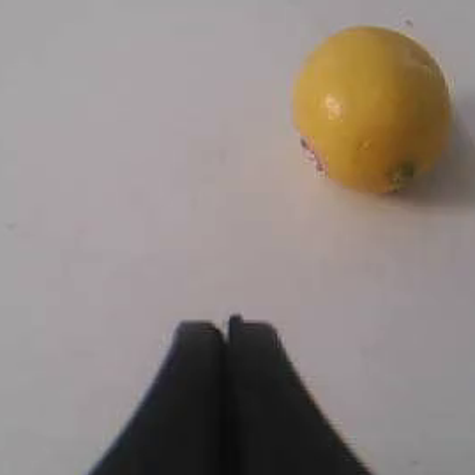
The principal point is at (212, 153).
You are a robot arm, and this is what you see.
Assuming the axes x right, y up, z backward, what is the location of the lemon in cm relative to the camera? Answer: (5.2, 2.1, -29.1)
